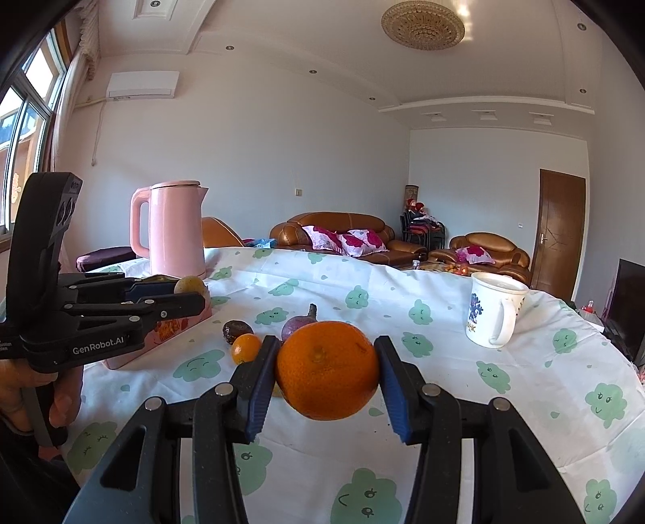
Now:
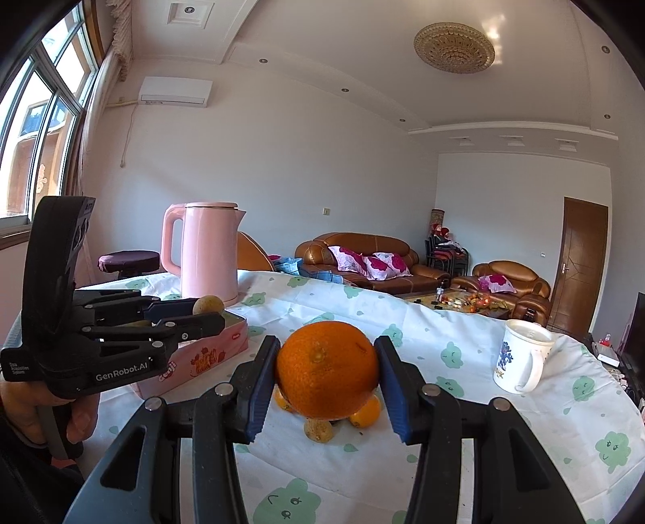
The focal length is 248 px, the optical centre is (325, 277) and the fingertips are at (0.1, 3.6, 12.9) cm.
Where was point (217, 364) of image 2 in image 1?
[180, 332]
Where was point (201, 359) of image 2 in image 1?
[163, 326]
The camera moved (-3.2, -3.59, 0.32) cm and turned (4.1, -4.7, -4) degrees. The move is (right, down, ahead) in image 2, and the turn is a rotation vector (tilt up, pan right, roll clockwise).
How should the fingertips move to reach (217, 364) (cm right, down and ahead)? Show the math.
In image 1: (180, 332)
Lens distortion: too large to triangulate
Depth ≈ 30.5 cm
Right of the camera ≈ -15.0 cm
Down from the camera ≈ 12.1 cm
Offset = (right, down, depth) - fingertips = (-15.0, 12.1, 30.5) - (0.1, 3.6, 12.9) = (-15.1, 8.5, 17.6) cm
Between the fingers? no
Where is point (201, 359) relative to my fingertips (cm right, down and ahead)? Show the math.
In image 1: (163, 326)
Lens distortion: too large to triangulate
Depth ≈ 27.7 cm
Right of the camera ≈ -15.9 cm
Down from the camera ≈ 10.5 cm
Offset = (right, down, depth) - fingertips = (-15.9, 10.5, 27.7) - (0.1, 3.6, 12.9) = (-16.0, 6.9, 14.8) cm
Between the fingers? no
